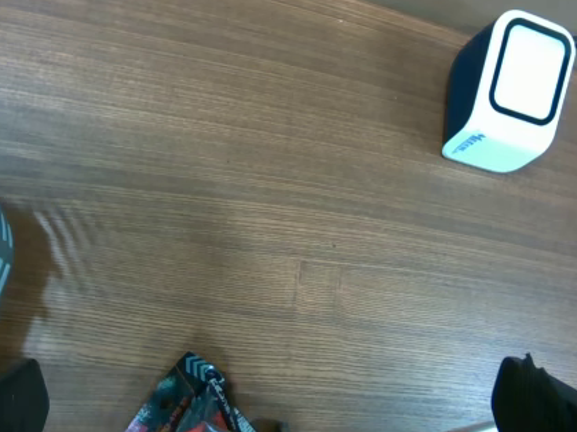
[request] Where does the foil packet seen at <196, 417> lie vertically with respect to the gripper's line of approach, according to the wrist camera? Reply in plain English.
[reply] The foil packet seen at <196, 417> is 18.6 centimeters down.
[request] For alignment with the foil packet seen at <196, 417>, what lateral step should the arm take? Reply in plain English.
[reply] Best guess: 5.3 centimeters to the left.
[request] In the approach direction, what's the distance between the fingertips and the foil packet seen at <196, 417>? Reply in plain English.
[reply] 15.0 centimeters in the pointing direction.
